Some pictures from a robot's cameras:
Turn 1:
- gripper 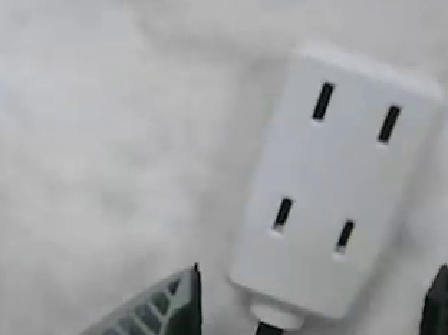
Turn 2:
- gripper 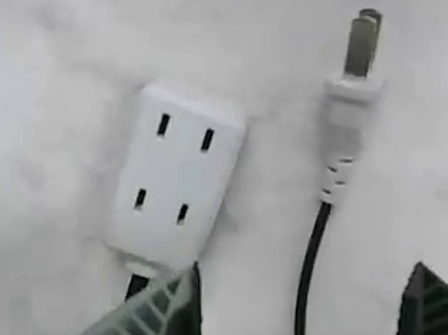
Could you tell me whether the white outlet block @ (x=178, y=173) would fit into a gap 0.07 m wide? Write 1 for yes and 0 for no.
1
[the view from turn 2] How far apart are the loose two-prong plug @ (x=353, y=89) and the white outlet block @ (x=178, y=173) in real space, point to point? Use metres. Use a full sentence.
The distance of the loose two-prong plug @ (x=353, y=89) from the white outlet block @ (x=178, y=173) is about 0.055 m.
